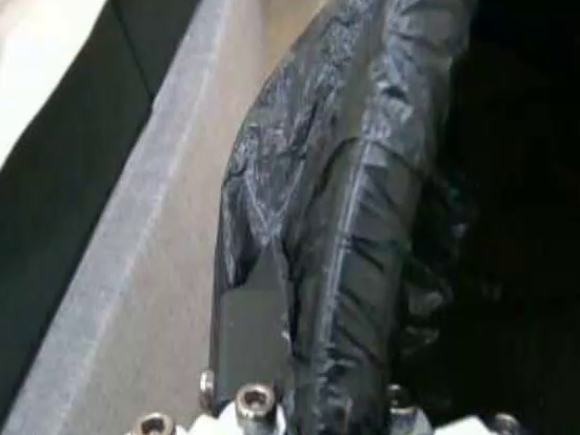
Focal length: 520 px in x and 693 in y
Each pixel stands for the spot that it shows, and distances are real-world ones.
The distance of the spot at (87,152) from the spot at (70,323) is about 97 mm.
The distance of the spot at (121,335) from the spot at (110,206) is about 84 mm.
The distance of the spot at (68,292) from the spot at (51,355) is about 40 mm.
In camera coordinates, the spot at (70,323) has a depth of 325 mm.
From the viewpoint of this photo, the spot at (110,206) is 389 mm away.
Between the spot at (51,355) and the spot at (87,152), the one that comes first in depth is the spot at (51,355).
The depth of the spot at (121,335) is 342 mm.
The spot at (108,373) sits 328 mm from the camera.
